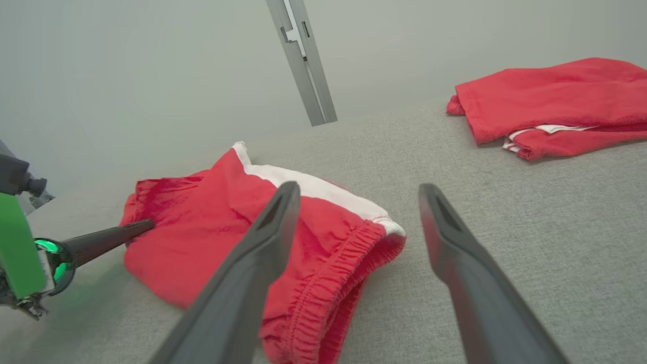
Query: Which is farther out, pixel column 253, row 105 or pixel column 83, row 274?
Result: pixel column 253, row 105
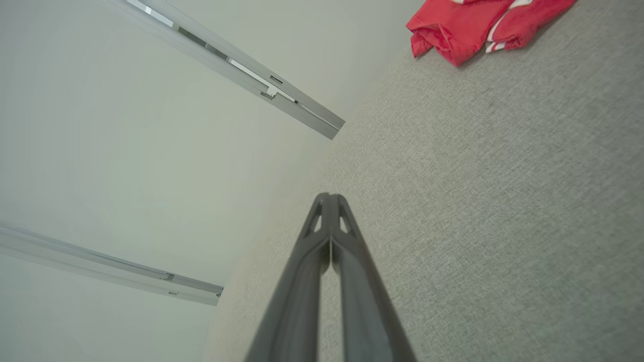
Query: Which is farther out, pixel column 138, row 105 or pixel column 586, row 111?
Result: pixel column 138, row 105
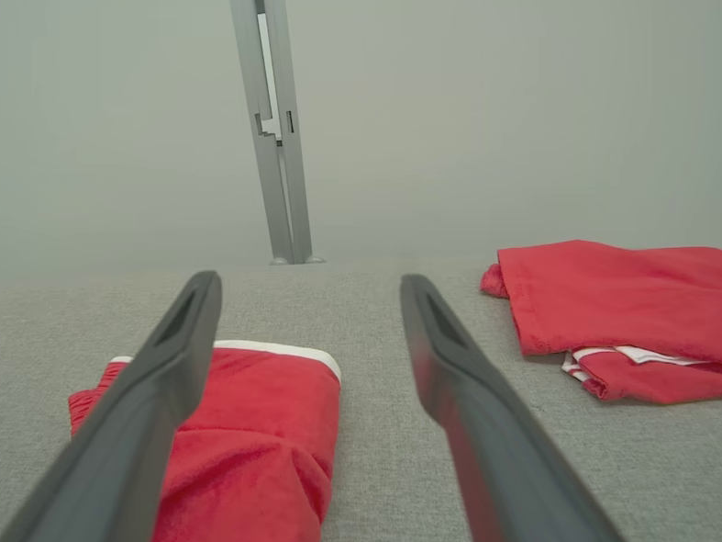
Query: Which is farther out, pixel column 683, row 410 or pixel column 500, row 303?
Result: pixel column 500, row 303
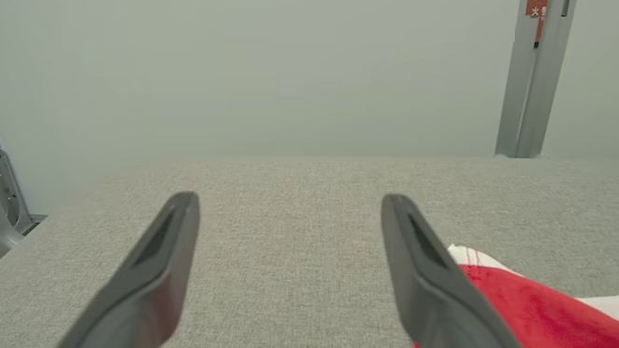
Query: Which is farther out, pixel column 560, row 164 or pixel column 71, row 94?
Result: pixel column 71, row 94
